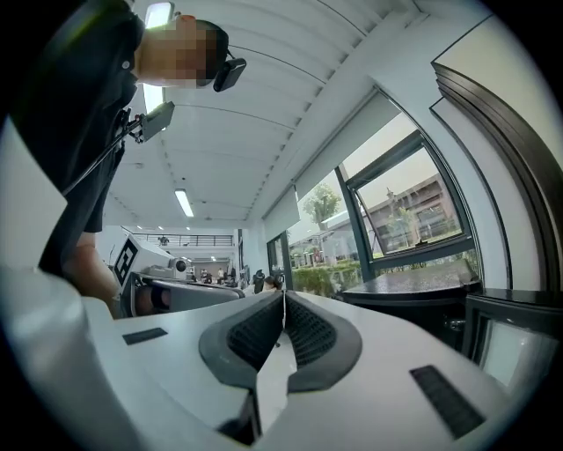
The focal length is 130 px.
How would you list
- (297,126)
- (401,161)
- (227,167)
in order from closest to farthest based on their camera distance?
1. (401,161)
2. (297,126)
3. (227,167)

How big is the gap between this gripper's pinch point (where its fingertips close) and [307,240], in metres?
1.999

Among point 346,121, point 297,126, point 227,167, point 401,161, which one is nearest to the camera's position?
point 401,161

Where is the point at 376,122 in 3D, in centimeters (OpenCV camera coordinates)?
(84.8, -94.2, 89.3)

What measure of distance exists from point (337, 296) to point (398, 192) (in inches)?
48.55

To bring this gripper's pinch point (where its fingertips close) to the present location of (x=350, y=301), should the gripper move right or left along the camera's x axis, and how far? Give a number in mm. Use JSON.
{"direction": "right", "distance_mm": 214}

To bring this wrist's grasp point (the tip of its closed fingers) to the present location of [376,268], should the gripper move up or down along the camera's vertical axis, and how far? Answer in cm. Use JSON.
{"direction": "down", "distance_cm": 32.7}

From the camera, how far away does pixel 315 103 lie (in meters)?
1.211

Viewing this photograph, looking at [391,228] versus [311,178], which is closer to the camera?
[391,228]

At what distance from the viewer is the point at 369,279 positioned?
3.357ft

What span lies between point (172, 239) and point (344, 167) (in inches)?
207.30

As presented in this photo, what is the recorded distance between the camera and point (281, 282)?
2.031 m

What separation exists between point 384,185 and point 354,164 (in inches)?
16.28

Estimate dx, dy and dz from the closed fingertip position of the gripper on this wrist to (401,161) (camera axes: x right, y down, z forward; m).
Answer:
(0.995, -0.592, 0.737)

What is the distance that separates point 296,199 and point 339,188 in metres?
0.818

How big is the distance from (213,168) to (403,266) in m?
2.805

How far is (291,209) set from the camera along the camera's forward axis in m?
2.264

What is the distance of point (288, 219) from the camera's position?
235.7 centimetres

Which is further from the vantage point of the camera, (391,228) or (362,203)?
(362,203)

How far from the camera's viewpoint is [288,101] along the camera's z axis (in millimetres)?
1225

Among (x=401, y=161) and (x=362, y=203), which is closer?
(x=401, y=161)

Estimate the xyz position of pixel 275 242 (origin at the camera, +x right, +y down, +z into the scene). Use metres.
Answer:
(-0.200, 0.398, 3.041)

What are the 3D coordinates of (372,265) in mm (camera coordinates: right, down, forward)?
(796, 363, 1050)

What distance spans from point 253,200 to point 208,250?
2309mm

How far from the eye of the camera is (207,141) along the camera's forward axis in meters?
1.523

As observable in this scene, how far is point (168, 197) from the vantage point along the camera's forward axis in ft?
7.786

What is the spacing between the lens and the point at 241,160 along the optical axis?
2006mm
